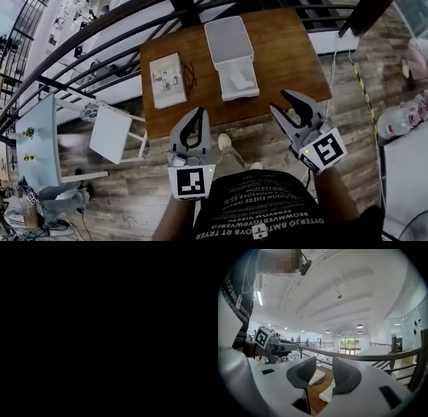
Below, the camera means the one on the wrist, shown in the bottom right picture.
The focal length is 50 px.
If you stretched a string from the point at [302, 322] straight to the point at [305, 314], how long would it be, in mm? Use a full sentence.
The vector from the point at [302, 322] to the point at [305, 314] has a length of 1318 mm.

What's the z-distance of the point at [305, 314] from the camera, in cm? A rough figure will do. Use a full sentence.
From the viewpoint of this photo, the point at [305, 314] is 490 cm away.

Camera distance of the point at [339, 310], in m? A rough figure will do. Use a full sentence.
The camera sees the point at [339, 310] at a depth of 4.03 m.

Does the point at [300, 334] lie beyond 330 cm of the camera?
yes

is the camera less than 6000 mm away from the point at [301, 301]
yes

